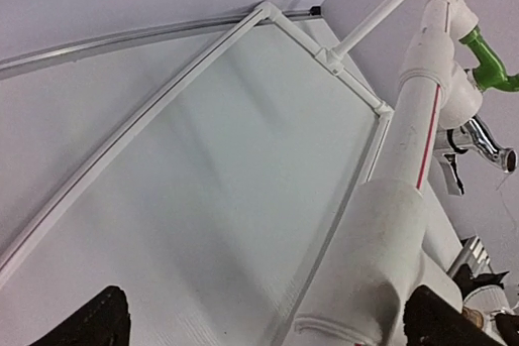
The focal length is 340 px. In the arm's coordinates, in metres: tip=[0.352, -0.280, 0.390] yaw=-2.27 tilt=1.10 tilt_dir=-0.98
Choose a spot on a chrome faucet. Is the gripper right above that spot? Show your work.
Chrome faucet: pixel (454, 142)
Going straight down, the gripper lands at: (128, 315)
Offset right in the picture ≈ 0.171 m
Offset up in the picture ≈ 0.117 m
Picture right, in the arm's axes = (cos(yaw), sin(yaw)) = (cos(-2.27), sin(-2.27)) = (-0.644, -0.765)
Picture up, in the arm's axes = (-sin(yaw), cos(yaw)) = (0.765, -0.644)
Move = offset right × picture right + offset up × picture up = 0.171 × (-0.644, -0.765) + 0.117 × (0.765, -0.644) = (-0.021, -0.206) m
Goal = tip + move = (0.352, -0.280) + (-0.021, -0.206) = (0.331, -0.486) m
Distance to move = √((-0.021)² + (-0.206)²) = 0.207 m
Lined up (within 0.02 m)? 0.207 ≥ 0.02, so no
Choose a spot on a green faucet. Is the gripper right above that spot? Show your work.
Green faucet: pixel (491, 75)
Going straight down, the gripper lands at: (128, 315)
Offset right in the picture ≈ 0.271 m
Offset up in the picture ≈ 0.219 m
Picture right, in the arm's axes = (cos(yaw), sin(yaw)) = (cos(-2.27), sin(-2.27)) = (-0.644, -0.765)
Picture up, in the arm's axes = (-sin(yaw), cos(yaw)) = (0.765, -0.644)
Move = offset right × picture right + offset up × picture up = 0.271 × (-0.644, -0.765) + 0.219 × (0.765, -0.644) = (-0.007, -0.348) m
Goal = tip + move = (0.352, -0.280) + (-0.007, -0.348) = (0.345, -0.628) m
Distance to move = √((-0.007)² + (-0.348)²) = 0.348 m
Lined up (within 0.02 m)? 0.348 ≥ 0.02, so no
